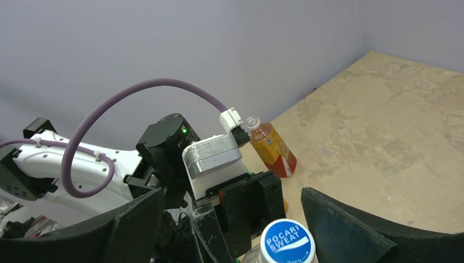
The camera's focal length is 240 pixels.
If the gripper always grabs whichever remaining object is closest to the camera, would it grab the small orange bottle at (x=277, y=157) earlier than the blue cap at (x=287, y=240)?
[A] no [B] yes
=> [A] no
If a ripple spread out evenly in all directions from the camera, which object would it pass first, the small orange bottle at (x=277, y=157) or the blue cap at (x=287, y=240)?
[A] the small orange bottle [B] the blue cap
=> [B] the blue cap
